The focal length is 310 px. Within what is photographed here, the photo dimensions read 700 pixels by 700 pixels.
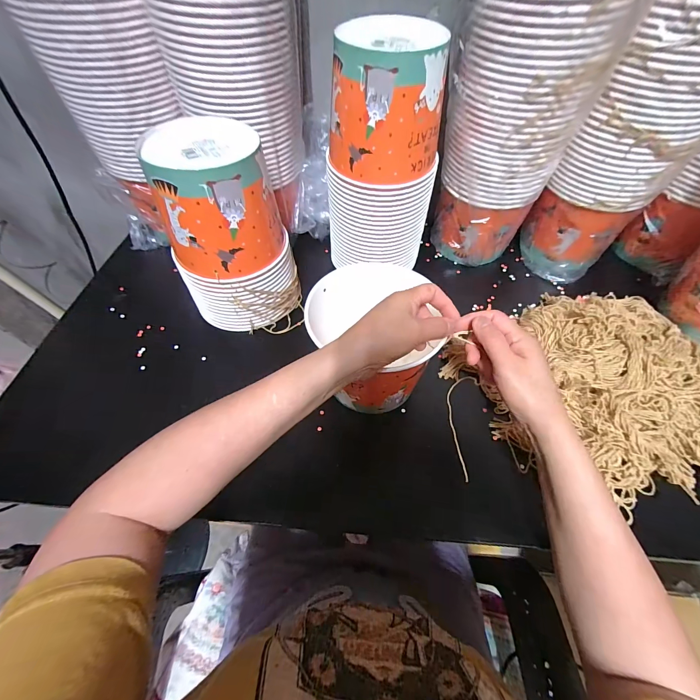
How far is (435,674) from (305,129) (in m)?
0.70

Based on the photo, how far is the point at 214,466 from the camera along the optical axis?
0.24m

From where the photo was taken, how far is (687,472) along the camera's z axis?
365mm

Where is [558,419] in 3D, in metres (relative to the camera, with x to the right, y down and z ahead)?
(0.179, 0.058, 0.265)

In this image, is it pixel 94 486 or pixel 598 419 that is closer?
pixel 94 486

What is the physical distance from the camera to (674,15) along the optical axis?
31.2cm

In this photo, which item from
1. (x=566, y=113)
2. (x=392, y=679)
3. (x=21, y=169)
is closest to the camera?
(x=392, y=679)

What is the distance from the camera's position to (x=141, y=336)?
48.4cm

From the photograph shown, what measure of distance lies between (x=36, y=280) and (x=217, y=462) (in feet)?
2.67

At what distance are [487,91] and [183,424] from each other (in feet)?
1.66

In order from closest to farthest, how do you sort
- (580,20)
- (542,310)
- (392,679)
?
(392,679) → (580,20) → (542,310)

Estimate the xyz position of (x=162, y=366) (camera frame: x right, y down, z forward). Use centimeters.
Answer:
(-28.3, 2.4, 46.8)

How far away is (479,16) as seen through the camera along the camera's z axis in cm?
34.7

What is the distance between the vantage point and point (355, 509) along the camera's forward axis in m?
0.49

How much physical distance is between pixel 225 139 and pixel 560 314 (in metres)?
0.51

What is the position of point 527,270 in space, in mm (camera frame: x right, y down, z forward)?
(336, -152, 581)

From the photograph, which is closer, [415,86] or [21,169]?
[415,86]

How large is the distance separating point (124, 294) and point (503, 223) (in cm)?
65.5

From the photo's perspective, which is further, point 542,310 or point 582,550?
point 542,310

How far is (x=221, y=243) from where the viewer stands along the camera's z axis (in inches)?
14.50

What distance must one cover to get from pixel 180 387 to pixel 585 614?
20.29 inches

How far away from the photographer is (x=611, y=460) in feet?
1.15

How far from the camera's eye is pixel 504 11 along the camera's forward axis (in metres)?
0.33
